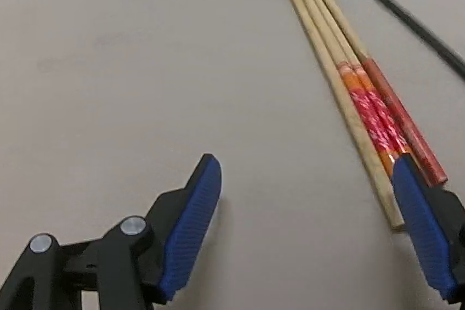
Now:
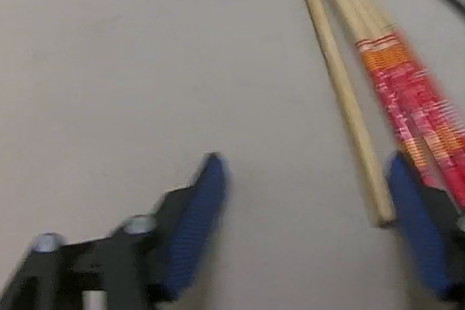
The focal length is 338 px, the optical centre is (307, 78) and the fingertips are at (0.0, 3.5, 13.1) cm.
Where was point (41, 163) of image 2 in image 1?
[41, 168]
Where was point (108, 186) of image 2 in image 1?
[109, 192]
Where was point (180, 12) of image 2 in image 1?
[177, 32]
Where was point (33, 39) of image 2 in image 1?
[32, 48]
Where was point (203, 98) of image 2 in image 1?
[199, 111]
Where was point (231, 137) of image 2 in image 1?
[225, 147]
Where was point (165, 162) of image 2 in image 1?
[163, 169]
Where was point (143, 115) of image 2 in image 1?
[143, 126]
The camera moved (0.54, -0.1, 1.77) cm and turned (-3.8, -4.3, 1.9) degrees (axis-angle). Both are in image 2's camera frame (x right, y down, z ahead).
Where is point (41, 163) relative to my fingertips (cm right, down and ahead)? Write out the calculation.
Same point in image 1: (41, 168)
Lens distortion: noticeable, but triangulation still works here
Corrected for the turn = (41, 168) rotated by (3.8, 4.3, -1.9) degrees = (86, 148)
Parallax in x = 86 − 41 = 45 px
Pixels from centre = 86 − 307 = -221 px
Depth = (focal length × move right − pixels from centre × move ahead) / parallax = (338 × 0.54 − (-221) × 1.77) / 45 = (182.52 − (-391.17)) / 45 = 573.69 / 45 = 12.7 cm
Right of the camera ≈ -13.4 cm
Down from the camera ≈ 4.3 cm
From the fingertips = (right, down, depth) − fingertips = (-13.4, 4.3, 12.7) − (0.0, 3.5, 13.1) = (-13.4, 0.8, -0.4) cm
Would the fingertips close on that exact spot? no
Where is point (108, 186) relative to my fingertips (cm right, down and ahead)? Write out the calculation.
Same point in image 1: (109, 192)
Lens distortion: noticeable, but triangulation still works here
Corrected for the turn = (109, 192) rotated by (3.8, 4.3, -1.9) degrees = (148, 169)
Parallax in x = 148 − 108 = 40 px
Pixels from centre = 148 − 307 = -159 px
Depth = (focal length × move right − pixels from centre × move ahead) / parallax = (338 × 0.54 − (-159) × 1.77) / 40 = (182.52 − (-281.43)) / 40 = 463.95 / 40 = 11.6 cm
Right of the camera ≈ -8.2 cm
Down from the camera ≈ 4.5 cm
From the fingertips = (right, down, depth) − fingertips = (-8.2, 4.5, 11.6) − (0.0, 3.5, 13.1) = (-8.2, 1.0, -1.5) cm
Would the fingertips close on that exact spot? no
